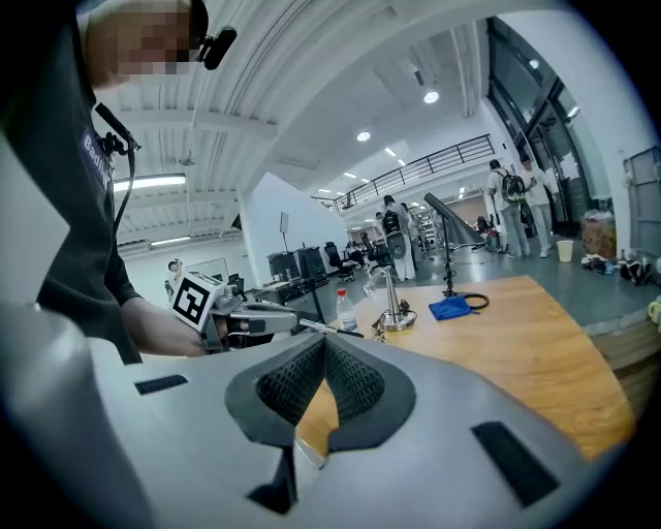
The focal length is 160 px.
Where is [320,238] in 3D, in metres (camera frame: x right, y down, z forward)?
(-0.279, -0.681, 4.644)

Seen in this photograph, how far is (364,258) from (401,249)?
216.1 centimetres

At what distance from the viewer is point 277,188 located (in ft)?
12.248

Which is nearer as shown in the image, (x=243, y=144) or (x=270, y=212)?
(x=243, y=144)

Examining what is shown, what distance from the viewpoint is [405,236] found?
8.016 feet

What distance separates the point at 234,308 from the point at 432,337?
59.3 cm

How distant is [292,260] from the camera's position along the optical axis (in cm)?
357.2

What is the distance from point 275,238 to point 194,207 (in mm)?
2167

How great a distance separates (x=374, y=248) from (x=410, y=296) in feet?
10.461

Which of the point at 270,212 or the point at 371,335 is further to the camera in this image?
the point at 270,212

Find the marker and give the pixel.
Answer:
(329,329)

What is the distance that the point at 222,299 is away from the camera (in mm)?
209

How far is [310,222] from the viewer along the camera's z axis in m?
4.444

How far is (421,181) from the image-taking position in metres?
4.741

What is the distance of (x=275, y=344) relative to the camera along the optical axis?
8.6cm

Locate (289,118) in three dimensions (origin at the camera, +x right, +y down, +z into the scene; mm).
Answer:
(-475, -1682, 1431)

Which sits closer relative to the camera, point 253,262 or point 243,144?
point 243,144

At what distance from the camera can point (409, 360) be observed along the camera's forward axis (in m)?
0.066
